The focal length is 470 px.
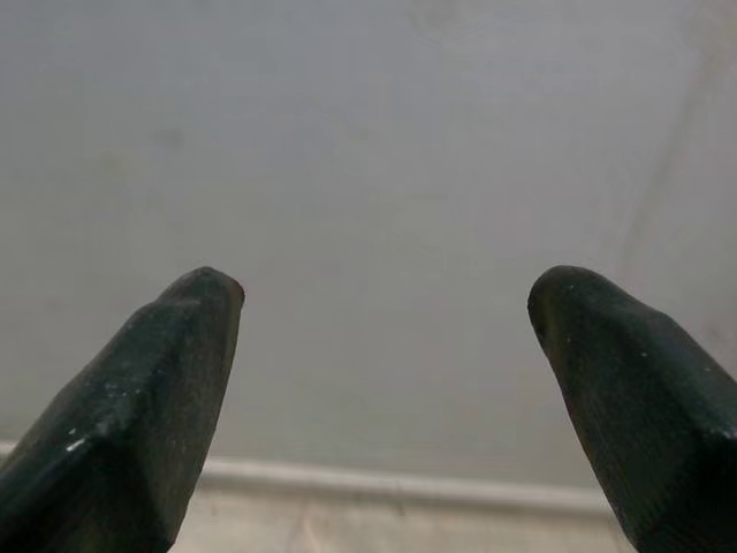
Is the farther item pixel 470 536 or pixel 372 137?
pixel 470 536

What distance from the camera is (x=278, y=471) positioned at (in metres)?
0.840

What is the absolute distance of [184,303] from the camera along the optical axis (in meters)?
0.077

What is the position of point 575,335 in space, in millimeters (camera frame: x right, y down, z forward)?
(38, 12, 84)

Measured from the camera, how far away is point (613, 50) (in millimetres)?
330

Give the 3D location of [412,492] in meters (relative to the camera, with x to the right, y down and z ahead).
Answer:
(0.081, 0.382, 0.807)

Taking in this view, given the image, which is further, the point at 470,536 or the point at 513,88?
the point at 470,536

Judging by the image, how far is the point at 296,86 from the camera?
1.257 ft

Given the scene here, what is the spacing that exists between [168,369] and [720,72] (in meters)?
0.416

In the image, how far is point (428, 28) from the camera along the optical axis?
1.111ft

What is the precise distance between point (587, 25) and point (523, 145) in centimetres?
9.5

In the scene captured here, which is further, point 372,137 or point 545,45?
point 372,137

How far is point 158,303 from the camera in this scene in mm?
79

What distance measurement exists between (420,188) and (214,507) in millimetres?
791

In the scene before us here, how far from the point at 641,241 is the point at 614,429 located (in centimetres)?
41.6

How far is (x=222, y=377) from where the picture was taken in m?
0.090

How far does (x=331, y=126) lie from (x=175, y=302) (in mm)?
347

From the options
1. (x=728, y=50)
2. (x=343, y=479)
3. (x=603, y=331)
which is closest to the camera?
(x=603, y=331)

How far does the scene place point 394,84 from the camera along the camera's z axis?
14.53 inches

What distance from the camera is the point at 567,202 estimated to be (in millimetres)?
412

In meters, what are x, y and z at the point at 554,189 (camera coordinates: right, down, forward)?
(0.165, -0.072, 0.407)

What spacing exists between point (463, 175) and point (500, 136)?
0.046 m

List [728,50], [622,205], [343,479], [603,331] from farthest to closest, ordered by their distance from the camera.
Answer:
[343,479]
[622,205]
[728,50]
[603,331]
